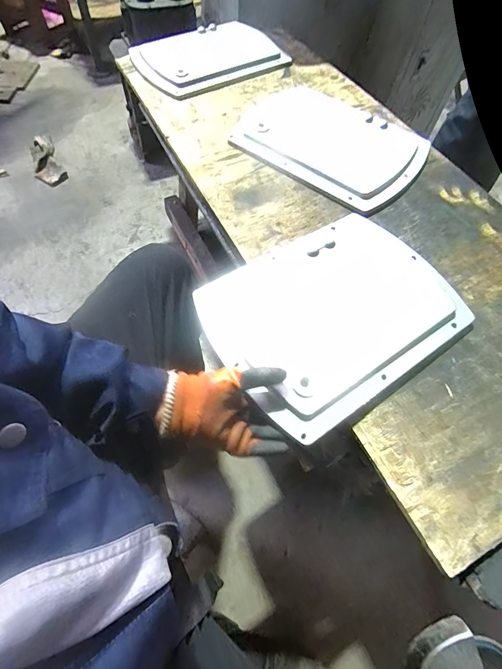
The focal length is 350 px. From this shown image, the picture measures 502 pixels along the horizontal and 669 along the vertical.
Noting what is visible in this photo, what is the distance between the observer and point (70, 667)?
167 millimetres

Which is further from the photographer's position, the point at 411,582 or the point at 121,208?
the point at 121,208

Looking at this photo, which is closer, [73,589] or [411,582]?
[73,589]

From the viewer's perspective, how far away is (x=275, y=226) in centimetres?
61.1

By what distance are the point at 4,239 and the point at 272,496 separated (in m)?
1.179

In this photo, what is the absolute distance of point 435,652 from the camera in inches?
12.44

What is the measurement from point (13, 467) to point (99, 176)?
141.3 centimetres

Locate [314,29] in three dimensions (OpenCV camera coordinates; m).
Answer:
(0.179, -0.862, 0.985)

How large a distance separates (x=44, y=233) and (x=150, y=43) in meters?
0.685

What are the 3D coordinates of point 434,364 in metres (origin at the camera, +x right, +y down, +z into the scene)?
(0.262, 0.043, 0.498)

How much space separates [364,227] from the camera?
0.597 meters

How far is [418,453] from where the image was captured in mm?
441

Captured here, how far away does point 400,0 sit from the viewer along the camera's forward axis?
0.939 metres

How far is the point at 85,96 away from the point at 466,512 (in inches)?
76.82

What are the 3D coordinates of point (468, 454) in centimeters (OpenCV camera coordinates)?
(27.4, 15.1, 44.1)

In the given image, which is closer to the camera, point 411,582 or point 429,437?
point 429,437

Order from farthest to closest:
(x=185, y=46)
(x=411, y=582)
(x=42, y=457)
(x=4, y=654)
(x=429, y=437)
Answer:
(x=185, y=46) → (x=411, y=582) → (x=429, y=437) → (x=42, y=457) → (x=4, y=654)

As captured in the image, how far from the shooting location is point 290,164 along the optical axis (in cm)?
66.9

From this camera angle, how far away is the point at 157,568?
0.220 meters

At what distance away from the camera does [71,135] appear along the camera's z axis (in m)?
1.416

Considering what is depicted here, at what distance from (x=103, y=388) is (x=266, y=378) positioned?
0.179m

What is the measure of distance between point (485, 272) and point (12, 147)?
1673mm

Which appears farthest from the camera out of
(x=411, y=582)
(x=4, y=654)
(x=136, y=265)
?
(x=411, y=582)
